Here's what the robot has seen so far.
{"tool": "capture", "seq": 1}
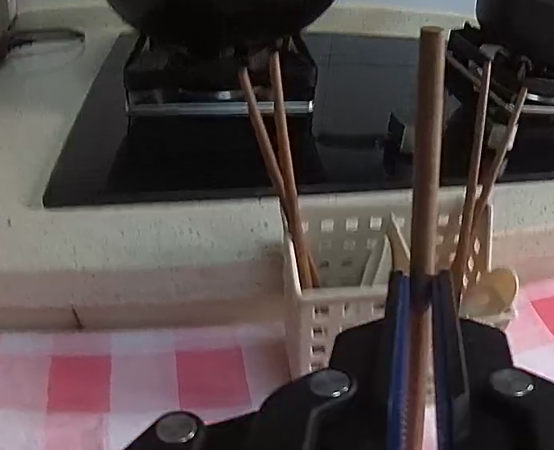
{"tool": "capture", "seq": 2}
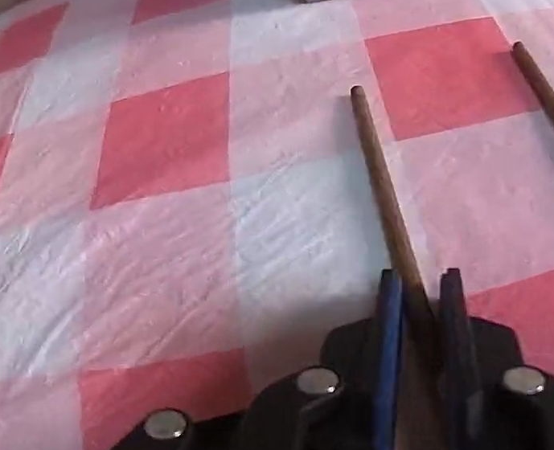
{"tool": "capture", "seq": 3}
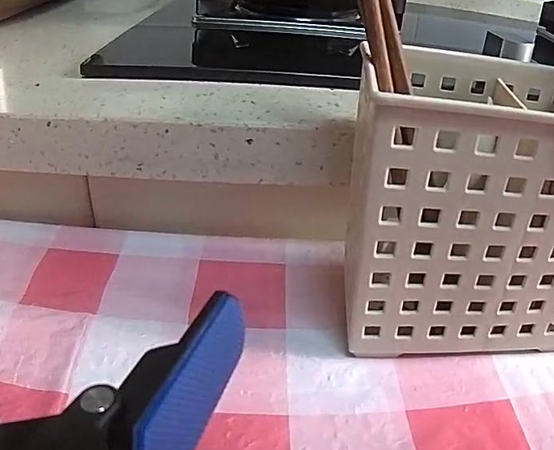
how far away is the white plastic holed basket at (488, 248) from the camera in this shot 212 mm
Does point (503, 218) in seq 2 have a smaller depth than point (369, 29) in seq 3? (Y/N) Y
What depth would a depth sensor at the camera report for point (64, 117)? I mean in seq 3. 278 mm
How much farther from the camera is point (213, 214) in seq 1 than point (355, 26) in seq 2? 203 mm
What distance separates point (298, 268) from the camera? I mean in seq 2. 143 mm
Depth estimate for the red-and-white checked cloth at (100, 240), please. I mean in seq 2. 168 mm
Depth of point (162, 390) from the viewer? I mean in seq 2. 135 mm
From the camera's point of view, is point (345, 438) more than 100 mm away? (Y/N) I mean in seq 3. Y
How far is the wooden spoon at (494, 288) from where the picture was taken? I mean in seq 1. 301 mm
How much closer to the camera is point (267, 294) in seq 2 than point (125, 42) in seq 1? 565 mm
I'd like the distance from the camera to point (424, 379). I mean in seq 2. 117 mm
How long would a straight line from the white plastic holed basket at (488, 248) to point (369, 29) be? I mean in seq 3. 114 mm
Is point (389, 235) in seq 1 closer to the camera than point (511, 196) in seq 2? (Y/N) N
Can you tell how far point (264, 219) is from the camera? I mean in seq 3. 337 mm
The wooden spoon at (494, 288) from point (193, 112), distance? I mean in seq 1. 359 mm
